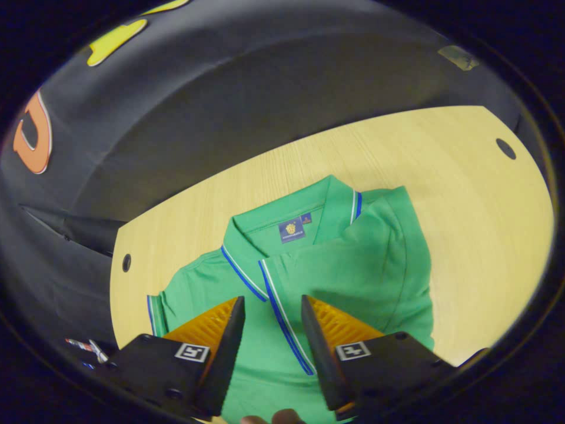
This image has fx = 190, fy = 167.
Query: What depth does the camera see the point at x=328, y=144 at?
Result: 0.260 meters
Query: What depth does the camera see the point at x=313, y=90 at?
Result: 0.206 meters
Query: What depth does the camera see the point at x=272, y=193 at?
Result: 0.252 meters
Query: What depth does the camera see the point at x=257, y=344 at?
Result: 0.152 meters
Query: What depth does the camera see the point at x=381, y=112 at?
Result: 0.244 meters
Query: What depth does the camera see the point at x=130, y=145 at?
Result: 0.214 meters
